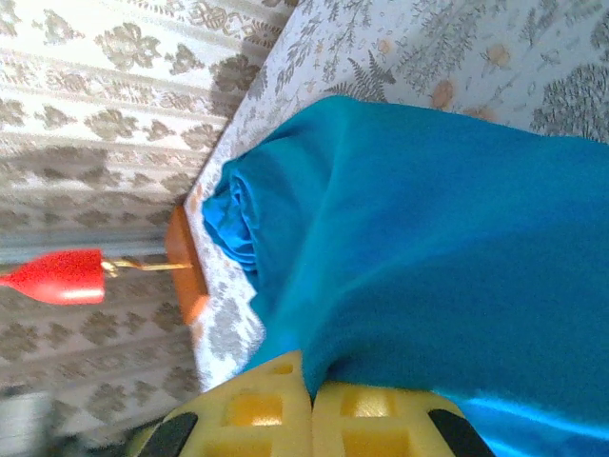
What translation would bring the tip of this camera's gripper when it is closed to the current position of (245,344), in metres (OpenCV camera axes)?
(-0.093, 0.139, 0.465)

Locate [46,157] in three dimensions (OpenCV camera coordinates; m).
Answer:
(-0.396, -0.107, 0.557)

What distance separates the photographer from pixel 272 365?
0.268 ft

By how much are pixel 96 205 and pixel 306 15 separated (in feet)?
1.770

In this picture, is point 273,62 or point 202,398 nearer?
point 202,398

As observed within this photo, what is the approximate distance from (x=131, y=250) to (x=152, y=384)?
28.9 cm

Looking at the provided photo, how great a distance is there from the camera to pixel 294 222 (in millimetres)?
398

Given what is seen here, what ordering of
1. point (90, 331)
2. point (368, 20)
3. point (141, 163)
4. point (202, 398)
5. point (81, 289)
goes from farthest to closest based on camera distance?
point (90, 331) > point (141, 163) > point (81, 289) > point (368, 20) > point (202, 398)

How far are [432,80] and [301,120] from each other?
0.475 ft

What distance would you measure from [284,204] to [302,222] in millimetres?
33

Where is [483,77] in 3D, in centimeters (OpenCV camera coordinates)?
(12.2, -10.4, 25.4)

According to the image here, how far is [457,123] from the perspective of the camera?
0.231 metres

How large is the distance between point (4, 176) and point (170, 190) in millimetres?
260

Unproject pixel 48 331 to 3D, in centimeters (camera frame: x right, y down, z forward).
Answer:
(-48.9, 19.5, 69.2)

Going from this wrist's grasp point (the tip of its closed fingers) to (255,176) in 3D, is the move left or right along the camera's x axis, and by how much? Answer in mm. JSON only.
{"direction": "left", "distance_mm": 61}

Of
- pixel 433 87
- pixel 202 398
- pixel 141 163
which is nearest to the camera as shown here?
pixel 202 398

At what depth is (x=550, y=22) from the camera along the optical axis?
0.723 feet

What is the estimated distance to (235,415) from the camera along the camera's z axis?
7.0 centimetres

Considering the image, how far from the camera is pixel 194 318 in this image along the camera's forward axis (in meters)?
0.722

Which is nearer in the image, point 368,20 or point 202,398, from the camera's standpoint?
point 202,398

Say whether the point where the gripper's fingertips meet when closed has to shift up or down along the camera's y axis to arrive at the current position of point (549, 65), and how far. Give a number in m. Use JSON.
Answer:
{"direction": "up", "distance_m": 0.134}

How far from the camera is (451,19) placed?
10.70 inches

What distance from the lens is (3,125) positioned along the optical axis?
483 mm

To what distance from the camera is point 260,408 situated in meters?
0.072

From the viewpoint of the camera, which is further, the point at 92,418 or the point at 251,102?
the point at 92,418

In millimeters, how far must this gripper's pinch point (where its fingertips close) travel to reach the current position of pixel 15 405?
129

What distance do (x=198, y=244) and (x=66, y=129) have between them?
28.6 cm
